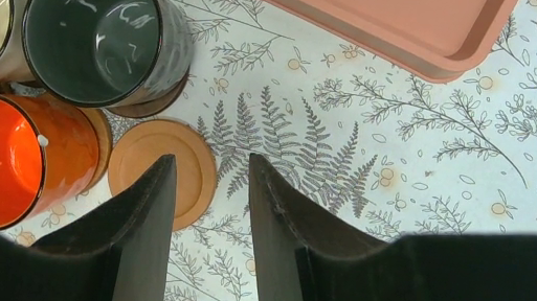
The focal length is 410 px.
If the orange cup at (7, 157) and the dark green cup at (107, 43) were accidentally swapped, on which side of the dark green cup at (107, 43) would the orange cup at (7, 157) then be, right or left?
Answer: right
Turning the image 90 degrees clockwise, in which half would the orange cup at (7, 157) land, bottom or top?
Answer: top
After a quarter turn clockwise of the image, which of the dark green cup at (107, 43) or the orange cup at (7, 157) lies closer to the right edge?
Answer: the dark green cup
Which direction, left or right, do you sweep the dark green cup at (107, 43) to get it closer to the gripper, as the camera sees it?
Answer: right
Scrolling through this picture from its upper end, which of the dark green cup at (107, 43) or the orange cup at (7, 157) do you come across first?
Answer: the dark green cup
